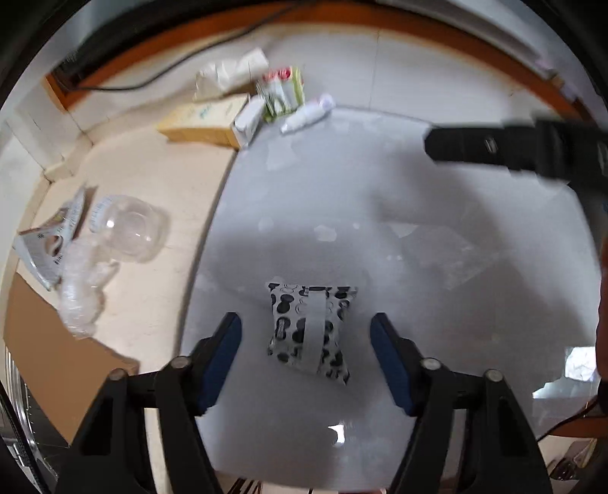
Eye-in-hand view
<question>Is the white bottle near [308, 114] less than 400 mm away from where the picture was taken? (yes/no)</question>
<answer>Yes.</answer>
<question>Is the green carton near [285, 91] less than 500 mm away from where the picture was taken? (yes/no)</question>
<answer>Yes.</answer>
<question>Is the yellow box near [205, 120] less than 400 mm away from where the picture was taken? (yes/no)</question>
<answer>Yes.</answer>
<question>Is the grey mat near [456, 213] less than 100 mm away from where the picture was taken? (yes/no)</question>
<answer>No.</answer>
